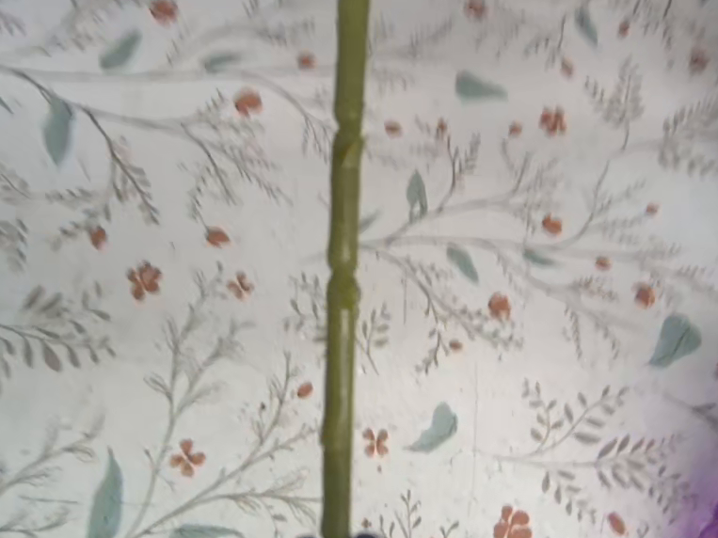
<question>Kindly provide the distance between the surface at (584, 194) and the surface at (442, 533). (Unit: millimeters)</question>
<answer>It's about 180 mm.</answer>
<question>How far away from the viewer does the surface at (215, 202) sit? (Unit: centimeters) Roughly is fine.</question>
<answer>Depth: 32 cm.</answer>
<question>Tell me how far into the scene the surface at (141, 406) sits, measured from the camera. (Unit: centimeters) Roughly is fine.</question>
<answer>I'd estimate 28 cm.</answer>
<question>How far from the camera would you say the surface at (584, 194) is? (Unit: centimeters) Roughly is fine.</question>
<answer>Estimated at 35 cm.</answer>
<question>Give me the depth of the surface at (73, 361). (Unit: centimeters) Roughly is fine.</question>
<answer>Around 28 cm.</answer>
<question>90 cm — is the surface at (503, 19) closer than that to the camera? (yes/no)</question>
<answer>yes</answer>
